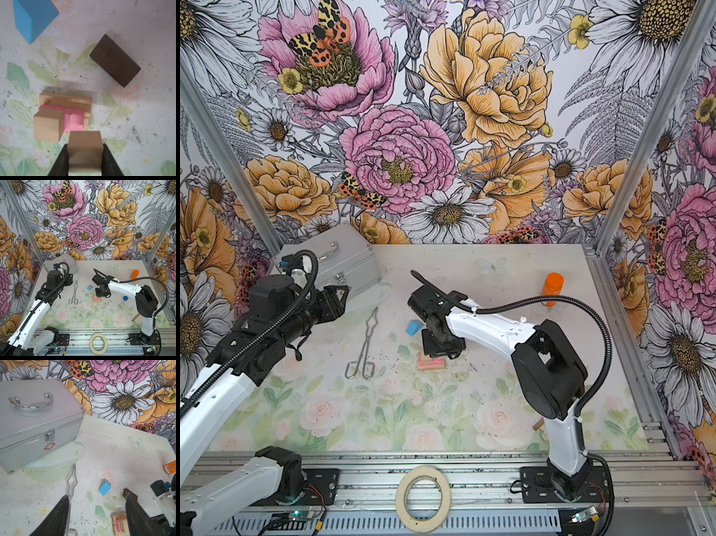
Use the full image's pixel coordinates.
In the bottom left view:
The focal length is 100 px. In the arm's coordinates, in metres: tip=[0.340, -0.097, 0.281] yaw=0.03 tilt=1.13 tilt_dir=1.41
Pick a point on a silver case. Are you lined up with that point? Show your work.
Silver case: pixel (21, 420)
Where the gripper would land, going straight down: (63, 515)
Error right in the picture ≈ -0.138 m
Error up in the picture ≈ 0.156 m
Picture right, in the arm's axes = (cos(yaw), sin(yaw)) = (cos(0.03), sin(0.03)) = (1.000, 0.030)
Picture up, in the arm's axes = (-sin(yaw), cos(yaw)) = (-0.030, 1.000)
Move = error right × picture right + error up × picture up = -0.138 × (1.000, 0.030) + 0.156 × (-0.030, 1.000) = (-0.143, 0.152) m
Goal = tip + move = (0.340, -0.097) + (-0.143, 0.152) = (0.197, 0.055) m
Length of the move = √((-0.143)² + 0.152²) = 0.209 m
Lined up (within 0.02 m)? 0.209 ≥ 0.02, so no
